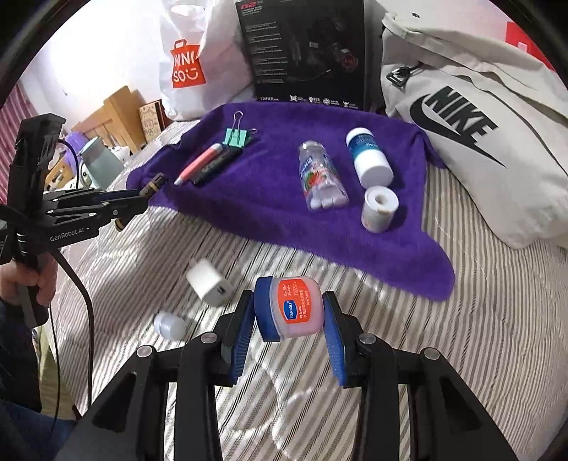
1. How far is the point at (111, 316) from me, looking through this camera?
17.8 centimetres
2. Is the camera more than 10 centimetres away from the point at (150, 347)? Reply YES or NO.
NO
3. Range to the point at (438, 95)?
16.5 centimetres
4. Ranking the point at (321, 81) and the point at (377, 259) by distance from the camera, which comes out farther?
the point at (321, 81)
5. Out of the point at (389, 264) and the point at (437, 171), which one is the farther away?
the point at (437, 171)
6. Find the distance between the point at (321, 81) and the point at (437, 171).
23.2 centimetres
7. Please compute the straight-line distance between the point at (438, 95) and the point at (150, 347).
32.4 centimetres
